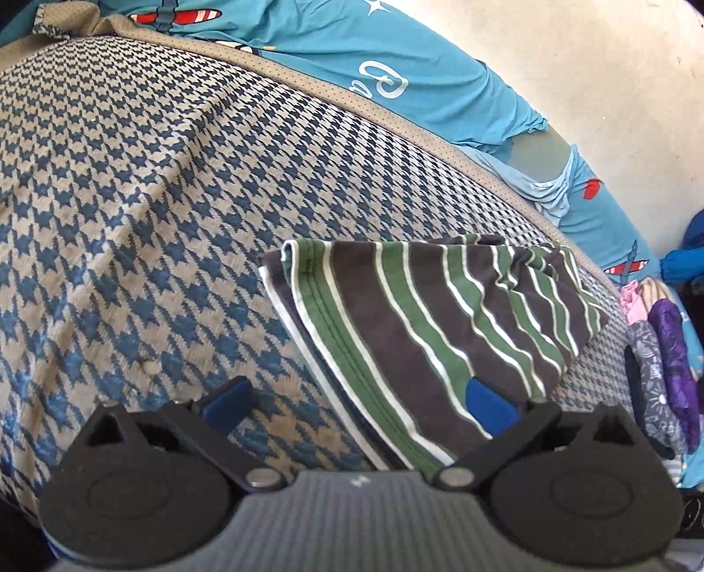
How far away does the spot at pixel <111, 391> sit from the point where this was shot?
A: 4.5 in
B: 8.4 in
=> A
distance from camera to the spot at pixel <146, 394>?
A: 4.9 in
B: 1.1 in
C: 2.3 in
D: 10.1 in
=> A
Let me know the depth of the spot at pixel <100, 267>.
A: 2.6 in
B: 5.2 in
C: 1.9 in
D: 3.7 in
=> B
Under 10 in from the camera, the spot at pixel <481, 205>?
A: No
B: Yes
=> A
In this picture, how far from the camera is the spot at pixel <183, 428>?
A: 1.4 in
B: 0.6 in
C: 2.9 in
=> C
Estimate the camera's range to the spot at pixel <561, 136>.
A: 12.3 in
B: 36.3 in
C: 62.4 in
D: 21.2 in
=> D
Find the depth of the spot at pixel <243, 428>.
A: 21.0 in
B: 5.6 in
C: 10.9 in
=> B
